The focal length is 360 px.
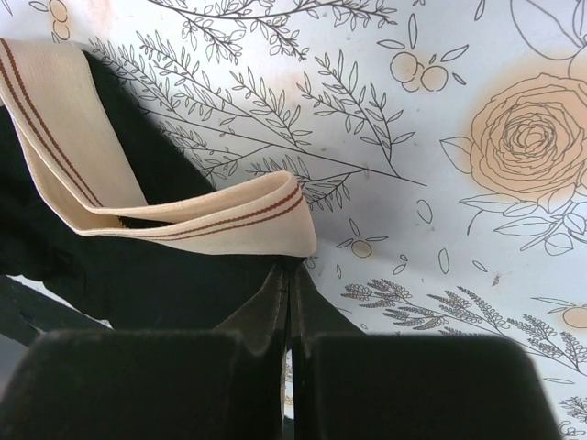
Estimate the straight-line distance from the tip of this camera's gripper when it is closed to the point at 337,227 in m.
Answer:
0.03

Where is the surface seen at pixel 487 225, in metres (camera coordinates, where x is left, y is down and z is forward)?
(-0.073, 0.000, 0.135)

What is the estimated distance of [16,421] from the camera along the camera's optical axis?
3.0cm

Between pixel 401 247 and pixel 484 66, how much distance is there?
0.07m

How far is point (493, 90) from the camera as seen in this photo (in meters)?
0.11

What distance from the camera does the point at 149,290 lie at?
210 mm

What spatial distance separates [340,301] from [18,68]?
167 mm

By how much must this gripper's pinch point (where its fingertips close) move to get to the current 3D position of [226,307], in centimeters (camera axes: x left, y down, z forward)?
(3.4, 2.4, 3.8)

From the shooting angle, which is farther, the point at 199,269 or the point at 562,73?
the point at 199,269

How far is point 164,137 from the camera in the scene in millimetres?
169

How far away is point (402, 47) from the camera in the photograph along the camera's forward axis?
115mm

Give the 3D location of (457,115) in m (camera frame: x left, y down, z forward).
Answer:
(-0.055, -0.037, 0.120)

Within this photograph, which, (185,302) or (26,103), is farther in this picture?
(185,302)

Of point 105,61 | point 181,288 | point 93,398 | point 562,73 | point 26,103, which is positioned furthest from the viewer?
point 181,288

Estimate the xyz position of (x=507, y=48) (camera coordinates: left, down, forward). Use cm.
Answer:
(-6.3, -5.2, 10.5)

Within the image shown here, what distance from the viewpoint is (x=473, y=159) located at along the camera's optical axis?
0.410ft

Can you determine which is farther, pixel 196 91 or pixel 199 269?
pixel 199 269

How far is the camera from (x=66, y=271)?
9.22 inches

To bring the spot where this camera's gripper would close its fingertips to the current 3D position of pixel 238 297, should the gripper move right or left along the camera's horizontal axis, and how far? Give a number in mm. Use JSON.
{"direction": "left", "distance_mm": 26}

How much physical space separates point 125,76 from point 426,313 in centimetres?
17.5

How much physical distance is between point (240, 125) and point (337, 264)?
0.08 metres

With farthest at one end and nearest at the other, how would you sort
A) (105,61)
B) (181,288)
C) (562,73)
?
1. (181,288)
2. (105,61)
3. (562,73)

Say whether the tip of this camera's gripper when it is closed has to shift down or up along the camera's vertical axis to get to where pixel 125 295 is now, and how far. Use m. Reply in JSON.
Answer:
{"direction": "down", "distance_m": 0.025}

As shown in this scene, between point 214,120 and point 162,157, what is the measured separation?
31mm

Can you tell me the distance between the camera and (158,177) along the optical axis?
16.4 centimetres

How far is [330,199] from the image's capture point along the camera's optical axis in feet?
0.51

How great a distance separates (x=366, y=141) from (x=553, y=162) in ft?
0.20
